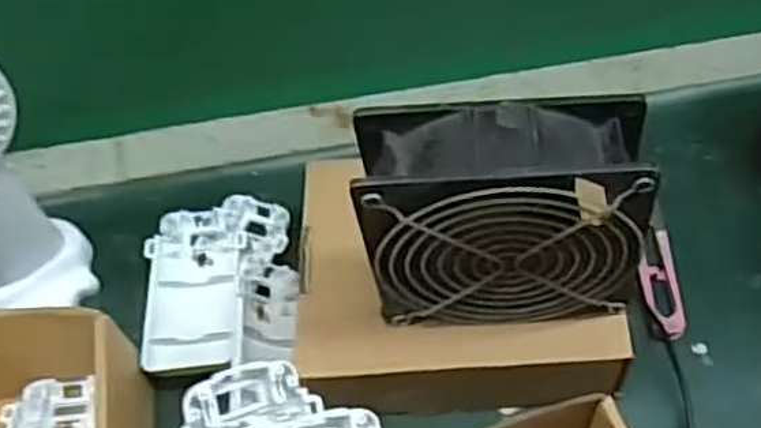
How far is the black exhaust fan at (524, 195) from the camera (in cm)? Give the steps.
Edges: (350, 197), (657, 197)
Physical size ~ 13.6 cm
Size in the image = 657 - 350 = 307 px
Focal length ~ 830 px
Distance from the camera = focal length * physical size / size in the image = 830 * 13.6 / 307 = 36.8 cm
